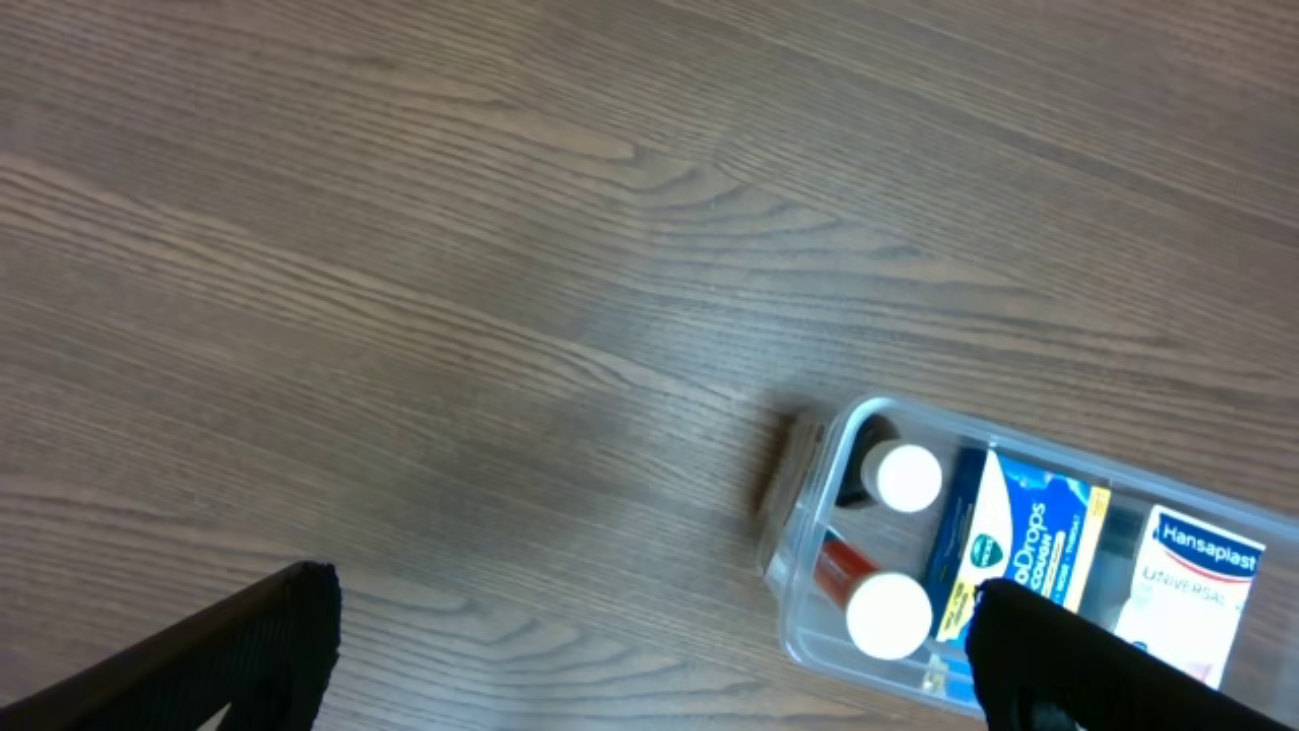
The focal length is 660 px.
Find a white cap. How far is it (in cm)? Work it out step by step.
Location: (885, 612)
Opposite edges: (858, 647), (919, 585)
Apparent size = √((919 − 858)² + (647 − 585)²) = 87 px
Real size ≈ 3.5 cm
Depth = focal length × real size / apparent size = 660 × 3.5 / 87 = 26.6 cm
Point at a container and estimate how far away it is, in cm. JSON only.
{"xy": [890, 535], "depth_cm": 40.5}
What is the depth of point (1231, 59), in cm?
42.6
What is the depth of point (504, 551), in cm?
38.3
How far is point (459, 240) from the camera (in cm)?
38.0
